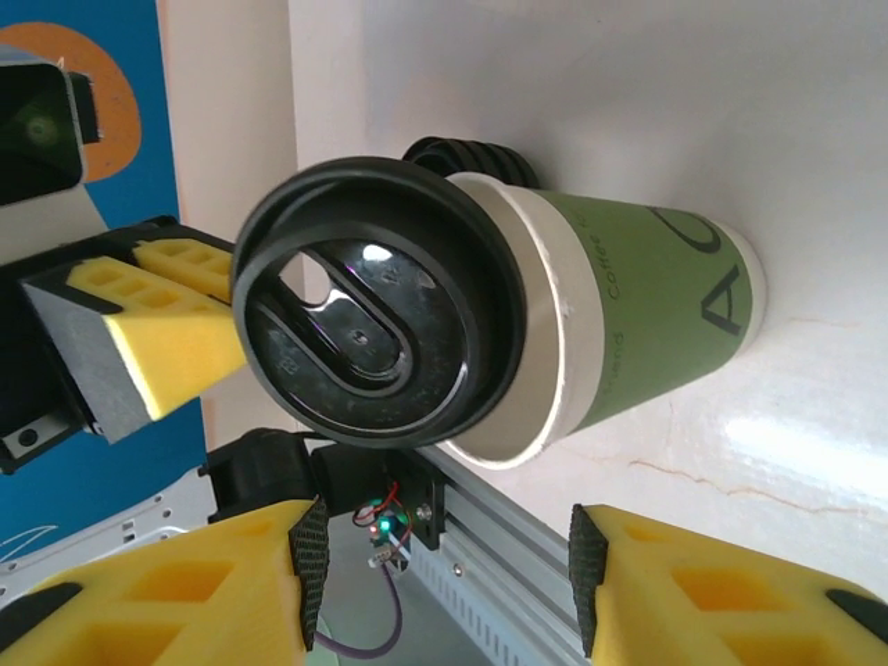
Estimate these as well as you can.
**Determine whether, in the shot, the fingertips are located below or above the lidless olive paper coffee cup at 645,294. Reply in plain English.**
The fingertips appear below the lidless olive paper coffee cup at 645,294 in the shot.

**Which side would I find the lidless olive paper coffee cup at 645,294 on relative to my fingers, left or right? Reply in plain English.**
Right, I think.

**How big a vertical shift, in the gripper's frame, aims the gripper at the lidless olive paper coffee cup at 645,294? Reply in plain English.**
Jog 15 mm up.

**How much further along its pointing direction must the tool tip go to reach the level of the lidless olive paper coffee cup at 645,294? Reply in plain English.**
That'd be 70 mm.

